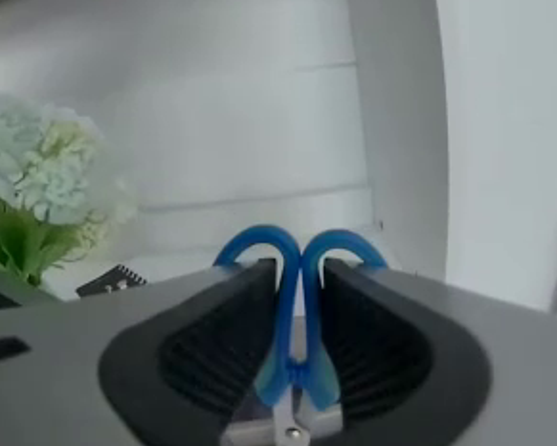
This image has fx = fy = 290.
Query: Compute the depth of the point at [341, 245] in camera coordinates. Give it in centimetres. A rough figure will do. Digits only.
Result: 12
Query: Tell me how far into the scene the point at [330, 60] sits, measured from the camera. Give it in centimetres. A rough figure will do. Digits only.
Result: 37
Query: Please tell me the depth of the point at [165, 200] as seen from the camera. Give it in centimetres. A rough figure will do. Digits only.
Result: 48
Query: Estimate the extra distance from the camera to the point at [376, 62] compared with the point at [485, 251]. Give it in centimetres. A rough figure will do. Digits only.
Result: 5
